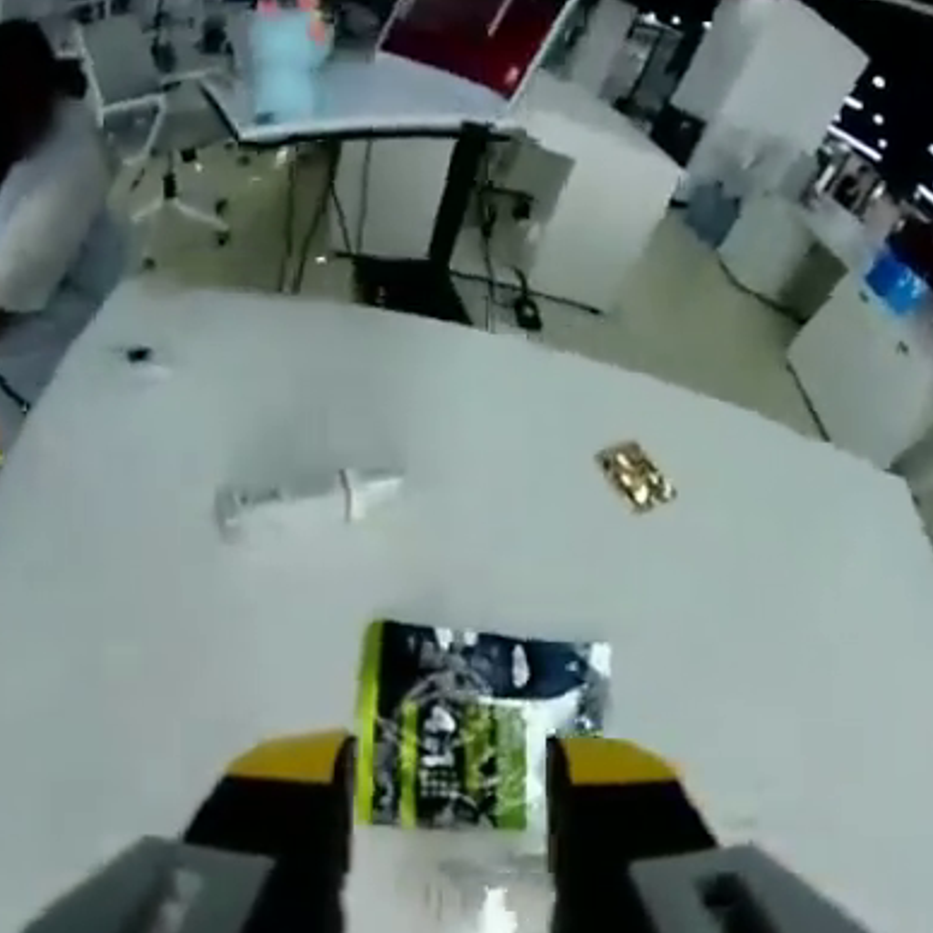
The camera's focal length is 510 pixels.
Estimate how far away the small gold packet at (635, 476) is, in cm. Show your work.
Physical size ≈ 7.0 cm
Edges: (609, 445), (661, 506)
Size in pixels = sqrt((661 - 609)^2 + (506 - 445)^2) = 80 px
Depth = focal length * physical size / size in pixels = 510 * 7.0 / 80 = 44.6 cm
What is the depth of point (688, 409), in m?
0.497
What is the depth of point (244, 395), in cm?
36.0
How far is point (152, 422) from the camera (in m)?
0.328
